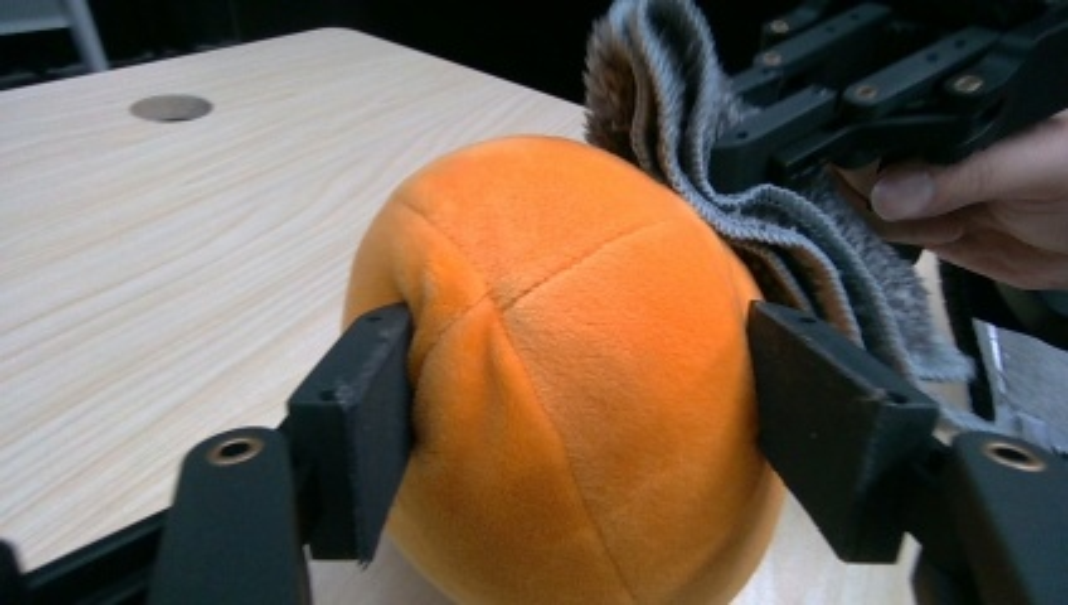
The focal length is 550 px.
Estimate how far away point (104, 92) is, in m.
0.384
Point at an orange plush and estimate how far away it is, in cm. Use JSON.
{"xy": [590, 495], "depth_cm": 8.0}
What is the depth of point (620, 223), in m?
0.088
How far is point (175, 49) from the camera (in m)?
1.865
